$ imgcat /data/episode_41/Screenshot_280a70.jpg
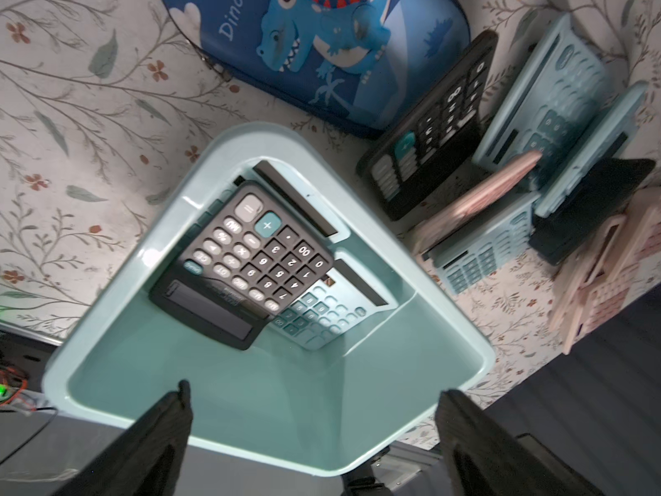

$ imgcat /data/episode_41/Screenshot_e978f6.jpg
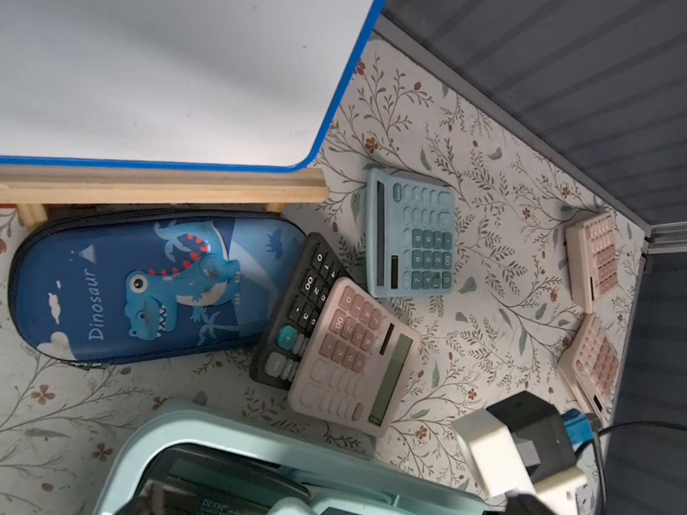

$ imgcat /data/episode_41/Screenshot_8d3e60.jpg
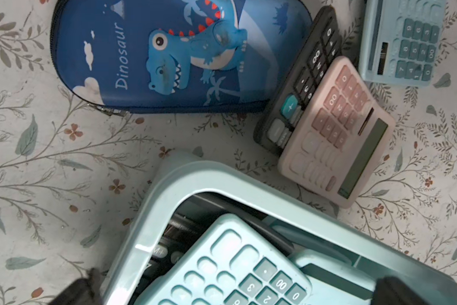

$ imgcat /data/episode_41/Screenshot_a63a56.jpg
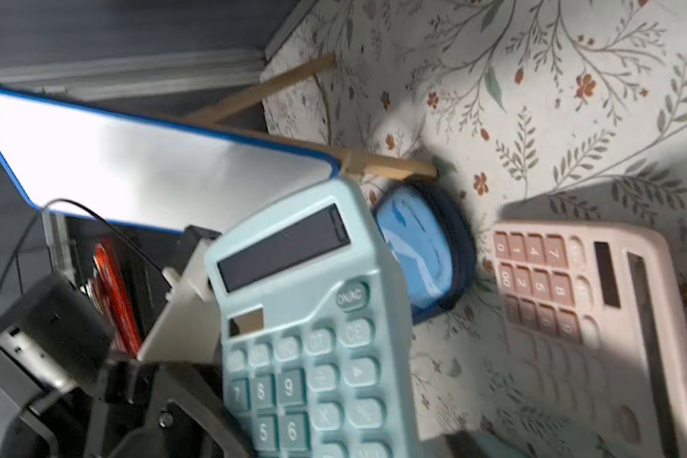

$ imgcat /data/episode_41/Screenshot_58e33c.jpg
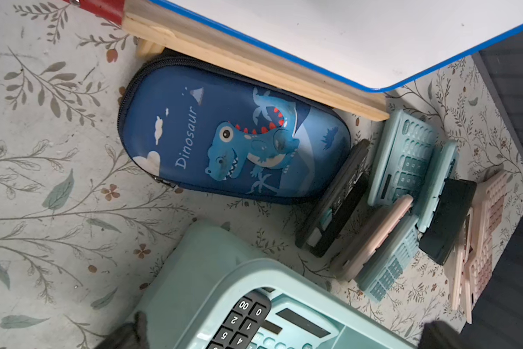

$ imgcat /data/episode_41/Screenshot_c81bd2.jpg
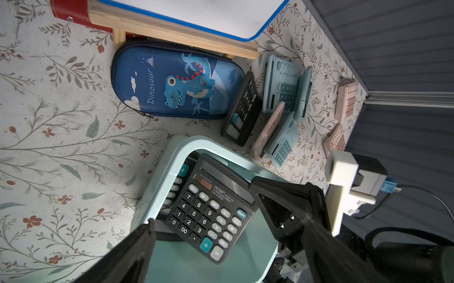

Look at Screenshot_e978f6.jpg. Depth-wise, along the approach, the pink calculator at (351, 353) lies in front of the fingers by 228 millimetres.
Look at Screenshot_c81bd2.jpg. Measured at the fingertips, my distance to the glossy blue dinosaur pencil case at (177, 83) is 231 millimetres.
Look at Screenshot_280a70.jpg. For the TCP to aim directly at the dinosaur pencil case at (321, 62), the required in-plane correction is 9 millimetres to the right and 108 millimetres up.
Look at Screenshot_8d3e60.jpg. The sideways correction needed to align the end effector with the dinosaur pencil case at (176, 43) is 45 millimetres to the left.
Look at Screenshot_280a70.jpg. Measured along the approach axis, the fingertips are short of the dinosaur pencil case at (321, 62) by 178 millimetres.
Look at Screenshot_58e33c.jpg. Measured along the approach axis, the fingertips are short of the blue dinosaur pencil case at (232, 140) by 181 millimetres.
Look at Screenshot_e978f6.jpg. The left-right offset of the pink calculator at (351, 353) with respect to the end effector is 23 millimetres to the right.
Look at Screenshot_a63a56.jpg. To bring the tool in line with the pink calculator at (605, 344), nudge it right.
